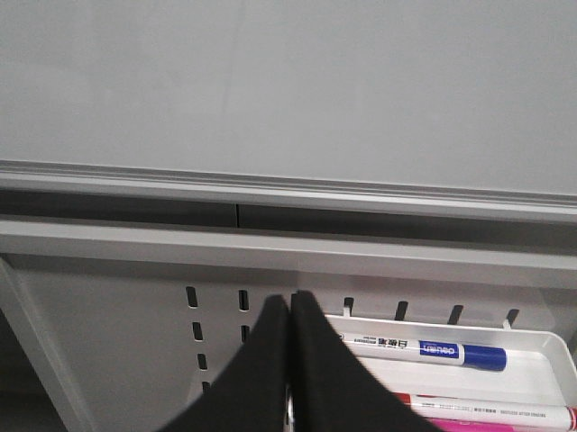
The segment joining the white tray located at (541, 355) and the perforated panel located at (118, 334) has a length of 12.5 inches.
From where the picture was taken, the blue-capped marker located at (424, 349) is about 11.5 inches away.
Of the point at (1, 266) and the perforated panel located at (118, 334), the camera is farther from the perforated panel located at (118, 334).
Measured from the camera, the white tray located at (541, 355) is 11.9 inches away.
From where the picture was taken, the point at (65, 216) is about 11.6 inches away.
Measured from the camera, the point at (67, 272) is 12.6 inches away.
